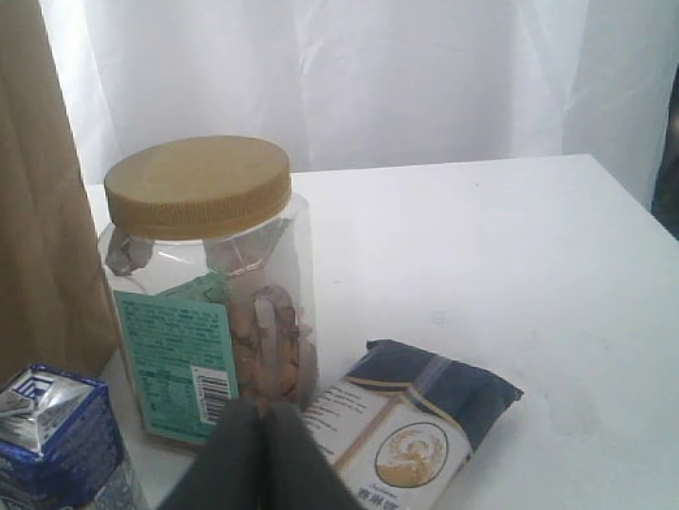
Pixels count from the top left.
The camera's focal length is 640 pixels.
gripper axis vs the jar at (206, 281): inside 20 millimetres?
No.
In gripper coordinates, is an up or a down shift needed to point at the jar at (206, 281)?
Down.
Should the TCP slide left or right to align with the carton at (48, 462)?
Left.
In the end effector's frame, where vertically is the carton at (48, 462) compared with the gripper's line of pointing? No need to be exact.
85 millimetres down.
